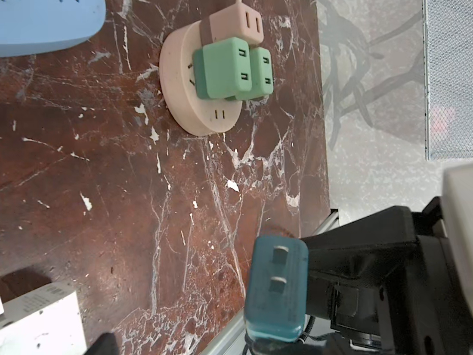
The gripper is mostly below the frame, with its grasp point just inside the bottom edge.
how much left or right till im lined up with the round beige socket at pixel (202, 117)
[cm] Digits only. Positive means right.
-1.8
How far in front of the tool tip does the green plug at pixel (260, 56) sit along the approach axis, ignoring sideways offset in cm? Digits only.
23.5
In the gripper's frame, what's the up/down move from the current aim to the green plug at pixel (260, 56) in cm? Digits only. Positive means up.
6.7
The green plug at pixel (260, 56) sits on which side of the fingers, left or right?
right
wrist view, fingers at the round beige socket, up or down?
up
Determine the axial distance between the fingertips and the round beige socket. [cm] Digits only.
21.2
